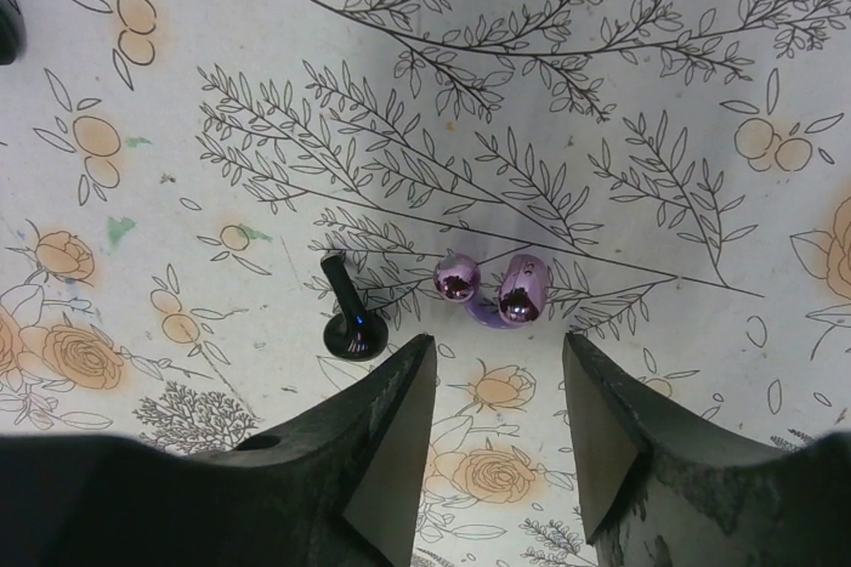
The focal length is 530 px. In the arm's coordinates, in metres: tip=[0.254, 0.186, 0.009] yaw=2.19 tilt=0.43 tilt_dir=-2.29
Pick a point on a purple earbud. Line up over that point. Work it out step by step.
Purple earbud: at (455, 278)
Going straight down, the gripper lands at: (501, 333)
Error right in the image ~ -0.011 m
Error up in the image ~ 0.021 m
Image right, in the arm's axes = (cos(yaw), sin(yaw)) = (cos(2.19), sin(2.19)) = (-0.580, 0.814)
Image up, in the arm's axes = (-sin(yaw), cos(yaw)) = (-0.814, -0.580)
Move = error right * image right + error up * image up = -0.011 * (-0.580, 0.814) + 0.021 * (-0.814, -0.580) = (-0.011, -0.021) m
Goal = tip + move = (0.254, 0.186) + (-0.011, -0.021) = (0.243, 0.165) m
Distance to move = sqrt((-0.011)**2 + (-0.021)**2) = 0.024 m
Already lined up (within 0.02 m)? 0.024 >= 0.02, so no
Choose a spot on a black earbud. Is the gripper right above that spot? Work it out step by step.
Black earbud: at (355, 329)
Going straight down, the gripper lands at: (501, 333)
Error right in the image ~ -0.040 m
Error up in the image ~ 0.006 m
Image right, in the arm's axes = (cos(yaw), sin(yaw)) = (cos(2.19), sin(2.19)) = (-0.580, 0.814)
Image up, in the arm's axes = (-sin(yaw), cos(yaw)) = (-0.814, -0.580)
Move = error right * image right + error up * image up = -0.040 * (-0.580, 0.814) + 0.006 * (-0.814, -0.580) = (0.018, -0.036) m
Goal = tip + move = (0.254, 0.186) + (0.018, -0.036) = (0.272, 0.150) m
Distance to move = sqrt(0.018**2 + (-0.036)**2) = 0.040 m
Lined up (within 0.02 m)? 0.040 >= 0.02, so no
